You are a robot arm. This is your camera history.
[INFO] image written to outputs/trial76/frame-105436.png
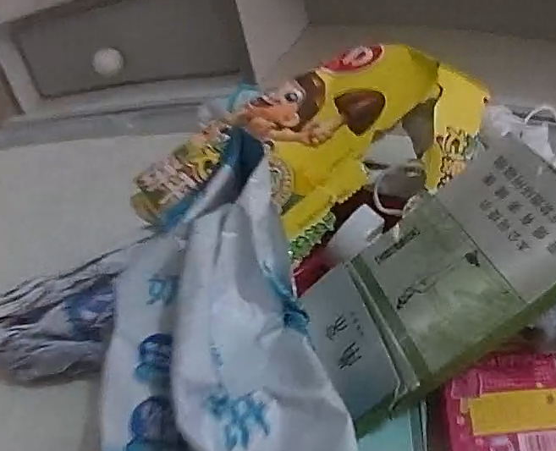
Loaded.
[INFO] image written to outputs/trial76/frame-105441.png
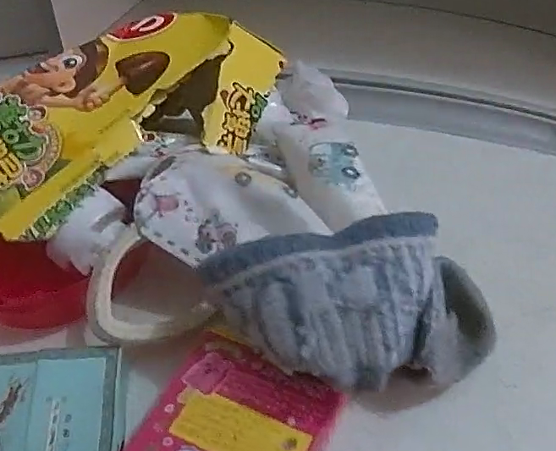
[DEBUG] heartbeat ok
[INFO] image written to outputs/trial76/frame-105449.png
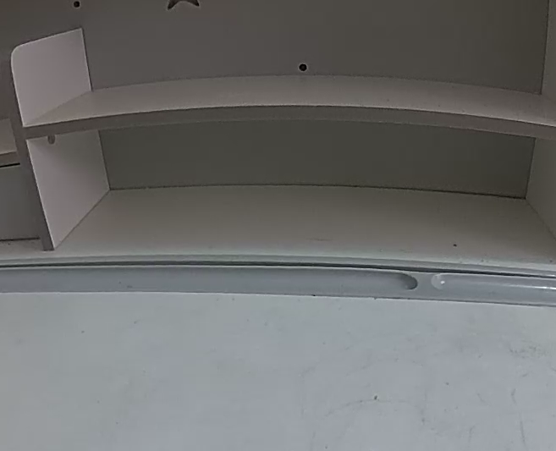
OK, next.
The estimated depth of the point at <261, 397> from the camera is 28.3 centimeters.
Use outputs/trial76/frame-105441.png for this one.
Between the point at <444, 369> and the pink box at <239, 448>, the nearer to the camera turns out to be the pink box at <239, 448>.
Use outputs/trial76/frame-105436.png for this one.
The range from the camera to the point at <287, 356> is 13.2 centimeters.
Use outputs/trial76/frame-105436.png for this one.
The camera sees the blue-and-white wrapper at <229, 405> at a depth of 12.3 centimeters.
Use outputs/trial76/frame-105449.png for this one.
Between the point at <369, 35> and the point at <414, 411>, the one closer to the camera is the point at <414, 411>.
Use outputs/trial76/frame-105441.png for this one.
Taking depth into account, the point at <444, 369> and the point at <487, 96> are 19.7 centimeters apart.
